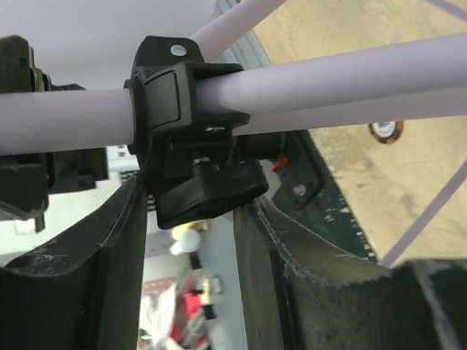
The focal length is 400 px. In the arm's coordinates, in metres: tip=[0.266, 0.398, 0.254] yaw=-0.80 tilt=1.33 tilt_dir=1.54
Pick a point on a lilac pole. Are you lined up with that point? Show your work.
Lilac pole: at (227, 28)
Spot straight below the gripper: (190, 205)
Gap right in the image ≈ -0.023 m (measured parallel to the ground, though from here the point appears right of the landing spot)
Gap up in the image ≈ 0.071 m
Image right, in the arm's axes = (cos(yaw), sin(yaw)) = (cos(-0.80), sin(-0.80)) = (0.697, -0.717)
Image up, in the arm's axes = (-sin(yaw), cos(yaw)) = (0.717, 0.697)
Move = gap right × image right + gap up × image up = -0.023 × (0.697, -0.717) + 0.071 × (0.717, 0.697) = (0.035, 0.066) m
New position = tip + move = (0.266, 0.398) + (0.035, 0.066) = (0.301, 0.464) m
Length of the move = √(0.035² + 0.066²) = 0.075 m
Lined up (within 0.02 m)? 0.075 ≥ 0.02, so no
